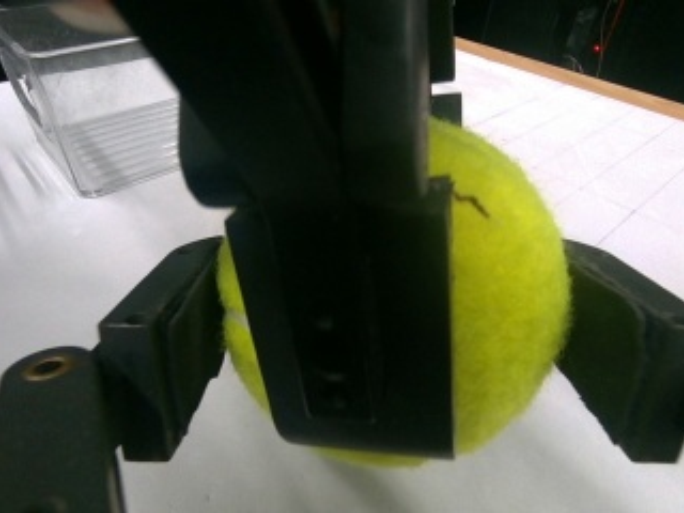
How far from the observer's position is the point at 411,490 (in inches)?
5.16

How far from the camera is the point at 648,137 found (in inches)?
12.27

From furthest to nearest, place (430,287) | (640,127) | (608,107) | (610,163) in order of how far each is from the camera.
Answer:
1. (608,107)
2. (640,127)
3. (610,163)
4. (430,287)

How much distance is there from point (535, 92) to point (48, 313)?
1.191 ft

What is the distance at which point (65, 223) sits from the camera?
22.0 centimetres

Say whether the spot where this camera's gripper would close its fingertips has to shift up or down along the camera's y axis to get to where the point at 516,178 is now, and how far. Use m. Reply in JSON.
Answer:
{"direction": "up", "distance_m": 0.019}

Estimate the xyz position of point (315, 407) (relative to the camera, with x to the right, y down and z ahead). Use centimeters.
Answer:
(-0.3, 2.0, 6.0)

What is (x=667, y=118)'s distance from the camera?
1.107ft

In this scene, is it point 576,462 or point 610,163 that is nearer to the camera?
point 576,462

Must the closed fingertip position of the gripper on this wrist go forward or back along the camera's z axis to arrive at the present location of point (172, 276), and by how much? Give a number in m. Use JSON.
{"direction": "back", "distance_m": 0.033}

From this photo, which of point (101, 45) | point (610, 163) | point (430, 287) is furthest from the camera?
point (610, 163)

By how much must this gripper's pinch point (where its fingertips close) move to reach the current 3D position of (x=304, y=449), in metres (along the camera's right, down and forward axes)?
(-0.021, 0.050, 0.027)

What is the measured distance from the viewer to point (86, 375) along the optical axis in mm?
62

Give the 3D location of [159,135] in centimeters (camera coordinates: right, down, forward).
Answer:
(-10.0, -6.6, 25.5)

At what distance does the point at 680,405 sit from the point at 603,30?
1.84m

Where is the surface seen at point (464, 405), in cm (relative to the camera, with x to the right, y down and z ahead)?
(1.7, 2.0, 6.3)

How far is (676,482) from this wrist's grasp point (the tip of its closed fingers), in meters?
0.11

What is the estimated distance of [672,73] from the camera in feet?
4.44

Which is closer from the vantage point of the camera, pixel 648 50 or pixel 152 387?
pixel 152 387

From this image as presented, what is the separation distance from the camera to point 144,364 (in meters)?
0.07

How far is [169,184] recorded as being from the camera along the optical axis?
0.25m

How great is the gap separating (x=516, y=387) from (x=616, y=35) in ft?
5.94

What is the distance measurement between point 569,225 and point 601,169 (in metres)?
0.07

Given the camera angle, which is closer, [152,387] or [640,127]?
[152,387]

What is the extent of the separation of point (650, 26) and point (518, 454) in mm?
1695

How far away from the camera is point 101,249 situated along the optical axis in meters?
0.21

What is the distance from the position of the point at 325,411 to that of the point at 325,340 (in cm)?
1.3
